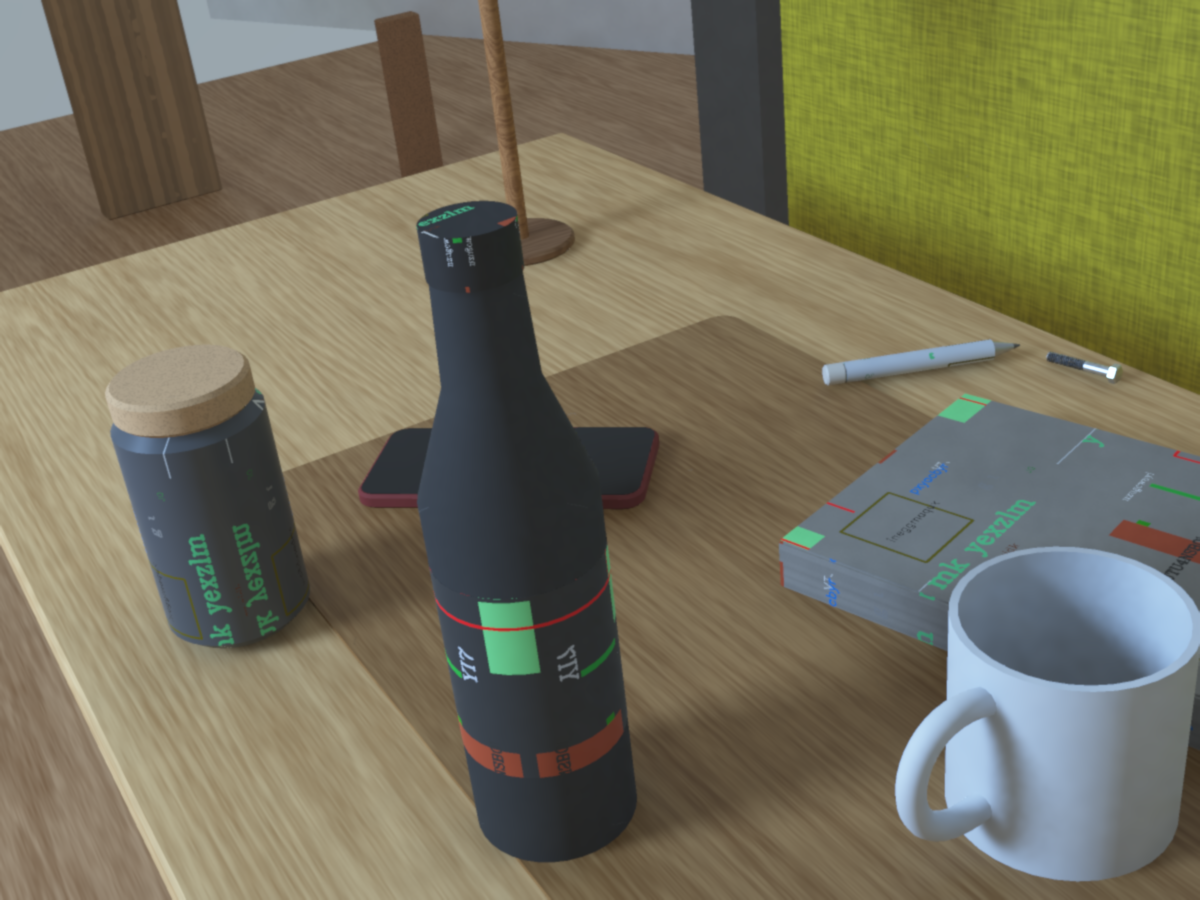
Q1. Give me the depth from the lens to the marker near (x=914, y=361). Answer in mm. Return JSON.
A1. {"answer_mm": 802}

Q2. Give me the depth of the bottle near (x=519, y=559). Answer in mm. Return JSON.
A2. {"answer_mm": 451}

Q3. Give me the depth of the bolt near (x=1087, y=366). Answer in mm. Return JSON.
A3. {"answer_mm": 787}

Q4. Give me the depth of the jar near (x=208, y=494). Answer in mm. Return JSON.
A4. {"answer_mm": 603}

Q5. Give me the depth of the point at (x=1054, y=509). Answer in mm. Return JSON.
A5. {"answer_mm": 634}

